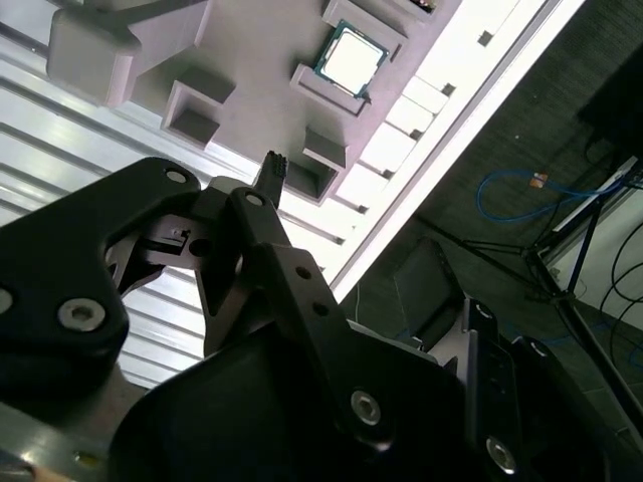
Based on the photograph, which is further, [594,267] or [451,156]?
[594,267]

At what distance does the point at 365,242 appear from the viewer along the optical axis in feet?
1.254

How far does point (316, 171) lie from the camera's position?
0.328 metres

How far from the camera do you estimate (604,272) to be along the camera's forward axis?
1302mm

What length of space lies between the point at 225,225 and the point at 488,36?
0.256 metres

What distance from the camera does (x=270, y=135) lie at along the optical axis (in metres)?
0.311

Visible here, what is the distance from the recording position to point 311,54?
276 millimetres

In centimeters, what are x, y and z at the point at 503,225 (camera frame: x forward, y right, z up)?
(137.4, 63.6, 4.3)

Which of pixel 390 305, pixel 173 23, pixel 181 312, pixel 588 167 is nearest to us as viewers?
pixel 173 23

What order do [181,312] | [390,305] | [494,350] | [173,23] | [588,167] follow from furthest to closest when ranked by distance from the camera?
[390,305], [588,167], [181,312], [173,23], [494,350]

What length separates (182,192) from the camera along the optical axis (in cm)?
10.2

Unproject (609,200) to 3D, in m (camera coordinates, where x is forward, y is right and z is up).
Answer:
(1.119, 0.822, 0.107)

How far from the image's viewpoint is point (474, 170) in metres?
1.259

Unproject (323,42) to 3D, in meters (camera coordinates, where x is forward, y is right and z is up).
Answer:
(0.271, 0.002, 0.134)

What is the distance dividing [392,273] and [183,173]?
1.446 m

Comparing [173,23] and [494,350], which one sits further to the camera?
[173,23]

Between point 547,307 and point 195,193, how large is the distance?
70.10 inches

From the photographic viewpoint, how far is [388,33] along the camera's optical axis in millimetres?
257

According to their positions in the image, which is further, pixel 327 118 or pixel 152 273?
pixel 327 118

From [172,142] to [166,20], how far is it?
138 mm

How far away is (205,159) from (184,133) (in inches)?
2.30

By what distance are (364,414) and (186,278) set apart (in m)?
0.379

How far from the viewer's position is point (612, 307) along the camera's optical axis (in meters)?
1.397
